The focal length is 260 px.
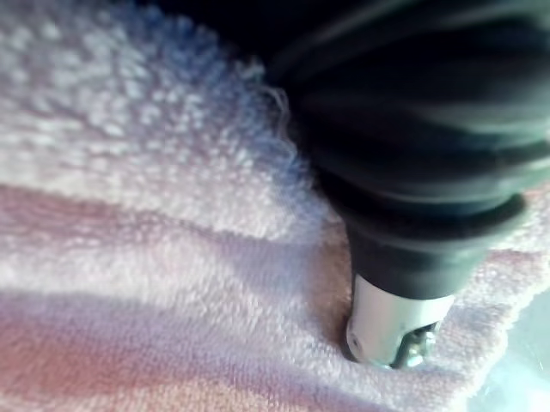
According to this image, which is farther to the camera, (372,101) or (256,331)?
(256,331)

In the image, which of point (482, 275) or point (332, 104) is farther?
point (482, 275)

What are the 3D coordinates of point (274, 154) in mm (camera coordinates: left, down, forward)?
(3, -19, 83)

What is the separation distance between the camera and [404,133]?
6.0 centimetres

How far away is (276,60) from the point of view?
2.81 inches

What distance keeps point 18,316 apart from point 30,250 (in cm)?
2.3

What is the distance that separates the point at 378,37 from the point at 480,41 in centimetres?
1.6

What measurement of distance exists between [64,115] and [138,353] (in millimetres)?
77

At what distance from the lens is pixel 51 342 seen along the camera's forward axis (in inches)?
3.51

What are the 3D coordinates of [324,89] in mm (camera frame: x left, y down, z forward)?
(-10, -31, 64)

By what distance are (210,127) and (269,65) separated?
0.025 meters

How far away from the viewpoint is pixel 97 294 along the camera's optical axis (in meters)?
0.088

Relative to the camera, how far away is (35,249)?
90mm

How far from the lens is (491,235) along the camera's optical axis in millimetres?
60

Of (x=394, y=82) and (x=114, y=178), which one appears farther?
(x=114, y=178)

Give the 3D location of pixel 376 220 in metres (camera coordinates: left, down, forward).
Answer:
(-0.024, 0.002, 0.066)

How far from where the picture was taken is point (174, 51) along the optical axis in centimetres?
6.3

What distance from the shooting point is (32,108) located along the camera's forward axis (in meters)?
0.073

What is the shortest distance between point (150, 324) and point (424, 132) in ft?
0.323

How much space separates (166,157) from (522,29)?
0.279ft

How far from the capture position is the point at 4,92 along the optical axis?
61mm
